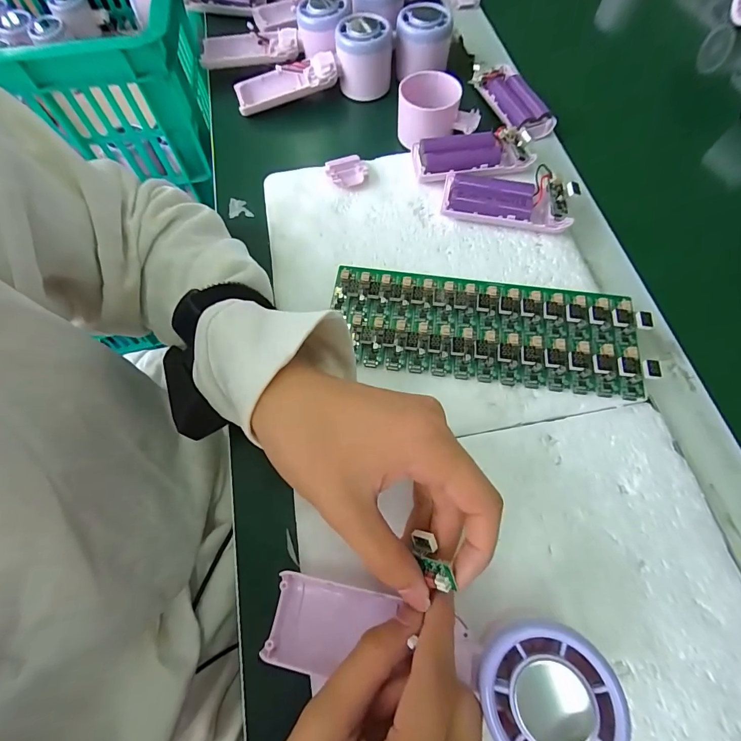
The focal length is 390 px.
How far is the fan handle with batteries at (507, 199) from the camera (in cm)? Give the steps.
Edge pixels: (442, 199), (573, 219)
Real size ≈ 11.0 cm
Size in the image = sqrt((573 - 442)^2 + (219 - 199)^2) = 133 px
Distance = focal length * real size / size in the image = 390 * 11.0 / 133 = 32.3 cm
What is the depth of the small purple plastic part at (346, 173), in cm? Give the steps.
Edge pixels: (325, 171), (367, 171)
Real size ≈ 3.8 cm
Size in the image = 367 - 325 = 42 px
Distance = focal length * real size / size in the image = 390 * 3.8 / 42 = 35.3 cm
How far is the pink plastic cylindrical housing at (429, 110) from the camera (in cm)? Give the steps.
Edge pixels: (410, 74), (409, 150)
Real size ≈ 7.2 cm
Size in the image = sqrt((410 - 409)^2 + (150 - 74)^2) = 76 px
Distance = focal length * real size / size in the image = 390 * 7.2 / 76 = 36.9 cm
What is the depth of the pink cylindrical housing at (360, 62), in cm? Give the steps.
Edge pixels: (363, 12), (363, 102)
Real size ≈ 9.4 cm
Size in the image = 102 - 12 = 90 px
Distance = focal length * real size / size in the image = 390 * 9.4 / 90 = 40.7 cm
